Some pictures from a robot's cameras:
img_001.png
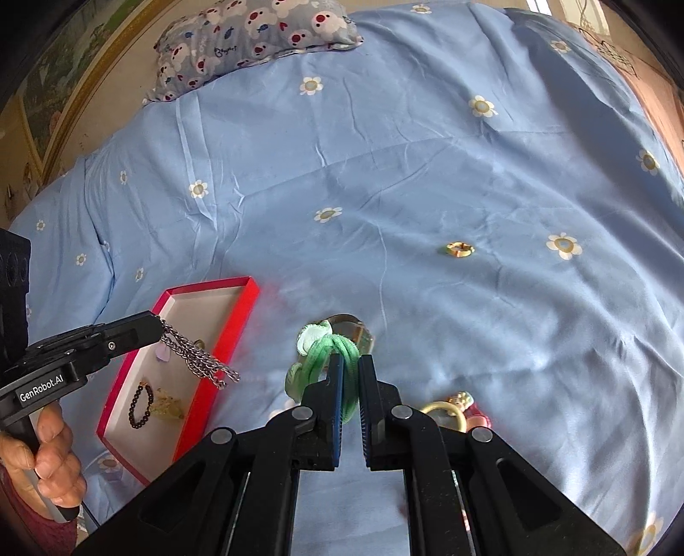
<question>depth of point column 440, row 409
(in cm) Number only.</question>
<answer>16.4</answer>
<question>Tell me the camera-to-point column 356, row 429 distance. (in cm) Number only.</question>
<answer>17.6</answer>
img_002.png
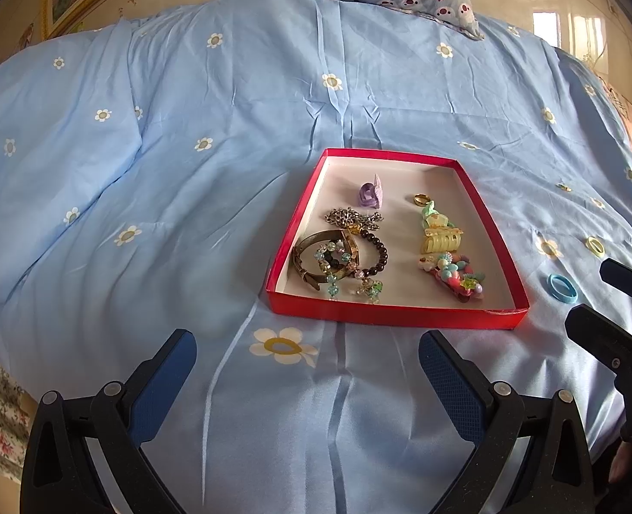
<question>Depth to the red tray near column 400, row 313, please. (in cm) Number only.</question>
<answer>17.9</answer>
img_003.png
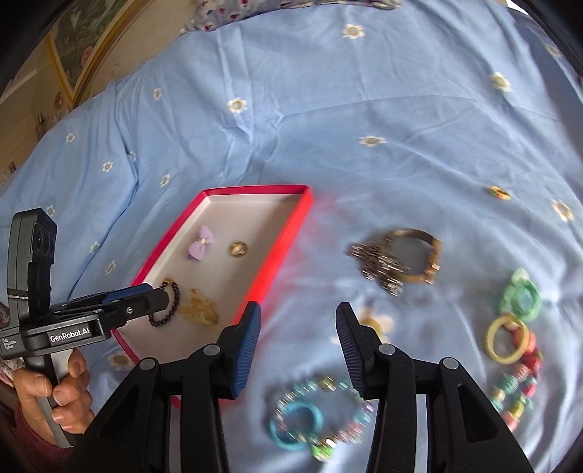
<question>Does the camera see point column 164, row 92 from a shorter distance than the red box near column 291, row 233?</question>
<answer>no</answer>
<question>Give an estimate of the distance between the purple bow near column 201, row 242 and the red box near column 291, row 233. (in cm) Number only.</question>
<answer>13.2</answer>
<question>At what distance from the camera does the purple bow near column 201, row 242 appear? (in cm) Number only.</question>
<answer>29.2</answer>
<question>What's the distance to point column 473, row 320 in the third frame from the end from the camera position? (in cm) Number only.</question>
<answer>19.7</answer>
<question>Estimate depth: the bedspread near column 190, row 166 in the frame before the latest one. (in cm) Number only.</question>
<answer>48.0</answer>
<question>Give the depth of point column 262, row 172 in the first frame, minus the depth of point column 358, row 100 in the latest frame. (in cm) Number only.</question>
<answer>11.0</answer>
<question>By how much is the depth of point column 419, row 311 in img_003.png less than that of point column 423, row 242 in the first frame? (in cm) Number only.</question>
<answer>12.5</answer>
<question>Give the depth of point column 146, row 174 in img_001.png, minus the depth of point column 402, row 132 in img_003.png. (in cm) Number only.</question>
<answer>16.4</answer>
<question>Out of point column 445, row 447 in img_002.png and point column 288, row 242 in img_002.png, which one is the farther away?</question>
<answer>point column 288, row 242 in img_002.png</answer>
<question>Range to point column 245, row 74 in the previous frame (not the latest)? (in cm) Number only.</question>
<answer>50.9</answer>
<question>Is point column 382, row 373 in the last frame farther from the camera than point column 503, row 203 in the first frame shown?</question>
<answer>no</answer>
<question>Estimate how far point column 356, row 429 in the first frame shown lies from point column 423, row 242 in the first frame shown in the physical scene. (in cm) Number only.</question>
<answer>20.7</answer>
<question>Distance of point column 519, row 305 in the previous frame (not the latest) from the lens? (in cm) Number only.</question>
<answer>17.1</answer>
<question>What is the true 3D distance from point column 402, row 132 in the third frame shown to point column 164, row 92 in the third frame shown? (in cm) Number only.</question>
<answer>65.5</answer>
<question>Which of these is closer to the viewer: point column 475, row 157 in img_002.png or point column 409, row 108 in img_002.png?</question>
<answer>point column 475, row 157 in img_002.png</answer>
